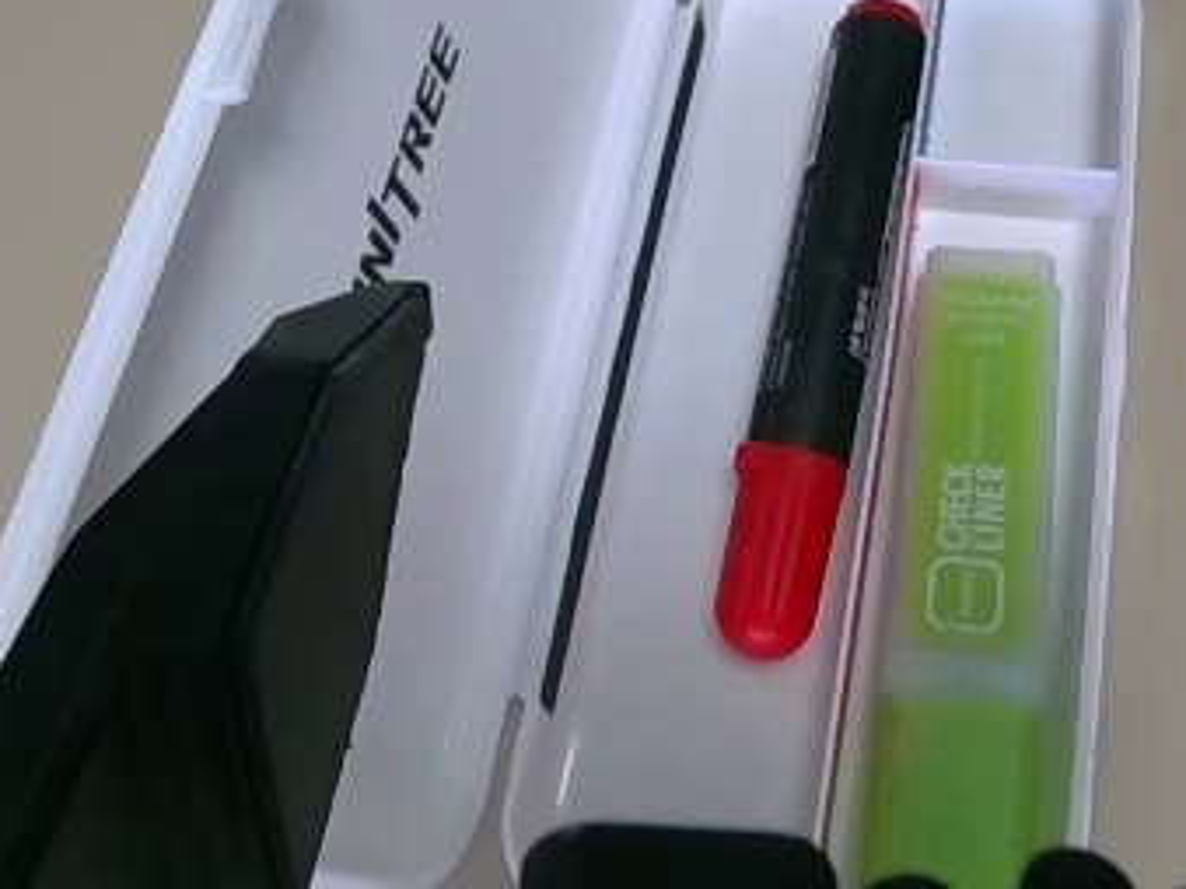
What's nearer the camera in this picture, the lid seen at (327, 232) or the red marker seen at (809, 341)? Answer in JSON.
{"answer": "lid"}

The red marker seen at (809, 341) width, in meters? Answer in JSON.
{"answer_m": 0.017}

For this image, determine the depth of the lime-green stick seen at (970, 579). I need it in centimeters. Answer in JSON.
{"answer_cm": 21.7}

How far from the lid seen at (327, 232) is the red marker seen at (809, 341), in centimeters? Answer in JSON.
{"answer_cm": 8.3}

